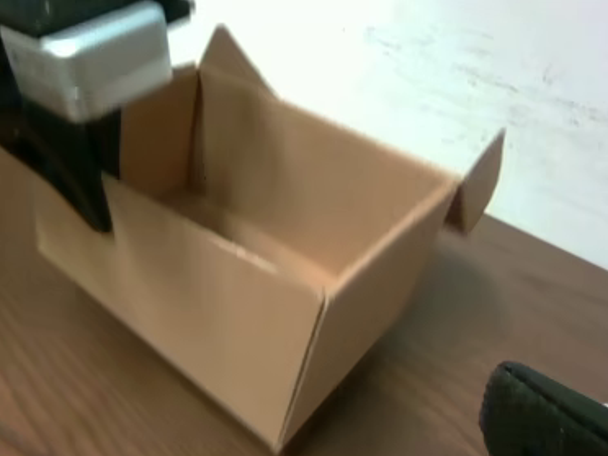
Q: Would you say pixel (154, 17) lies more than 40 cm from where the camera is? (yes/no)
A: no
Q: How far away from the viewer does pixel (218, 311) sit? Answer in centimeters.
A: 23.3 cm
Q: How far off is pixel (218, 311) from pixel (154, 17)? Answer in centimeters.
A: 12.6 cm
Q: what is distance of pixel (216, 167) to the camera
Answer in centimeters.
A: 38.7 cm
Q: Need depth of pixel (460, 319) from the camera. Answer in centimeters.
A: 44.9 cm
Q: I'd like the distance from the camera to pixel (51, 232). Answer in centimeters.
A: 29.1 cm
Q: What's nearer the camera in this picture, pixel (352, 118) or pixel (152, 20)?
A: pixel (152, 20)
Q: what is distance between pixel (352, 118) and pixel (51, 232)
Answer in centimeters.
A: 48.0 cm
